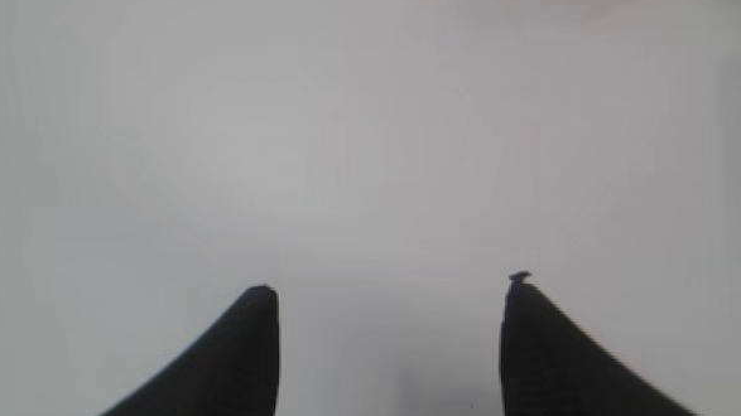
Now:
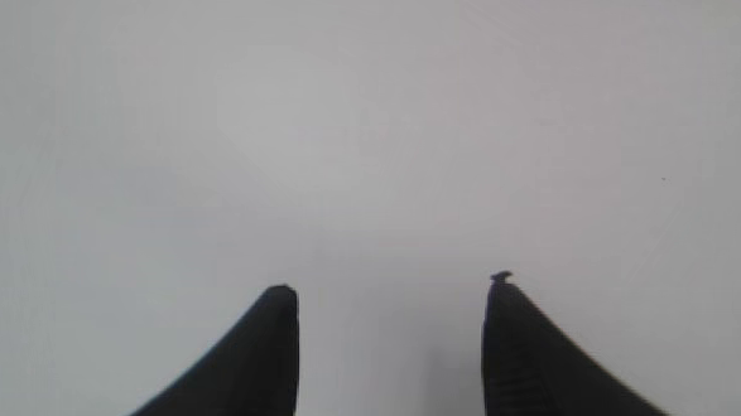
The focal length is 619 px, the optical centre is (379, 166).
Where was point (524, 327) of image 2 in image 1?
on the gripper
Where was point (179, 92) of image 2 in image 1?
[142, 125]
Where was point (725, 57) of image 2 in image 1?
[671, 103]
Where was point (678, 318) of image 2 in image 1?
[629, 354]
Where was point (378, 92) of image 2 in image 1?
[340, 129]
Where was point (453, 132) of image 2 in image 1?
[414, 170]
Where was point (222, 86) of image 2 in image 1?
[186, 120]
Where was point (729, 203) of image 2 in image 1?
[676, 242]
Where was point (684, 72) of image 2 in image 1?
[633, 116]
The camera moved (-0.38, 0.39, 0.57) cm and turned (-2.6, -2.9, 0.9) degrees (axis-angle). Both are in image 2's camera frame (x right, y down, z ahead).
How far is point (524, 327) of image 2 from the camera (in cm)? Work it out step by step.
Match in image 1: it moves with the camera, so can't triangulate
Estimated depth ≈ 9.9 cm
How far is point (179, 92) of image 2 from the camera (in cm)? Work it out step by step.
Match in image 1: (142, 125)
Lens distortion: small
Corrected for the turn = (142, 125) rotated by (2.6, 2.9, -0.9) degrees = (176, 101)
Parallax in y = 101 − 92 = 9 px, too small to triangulate
Estimated depth ≈ 32.6 cm
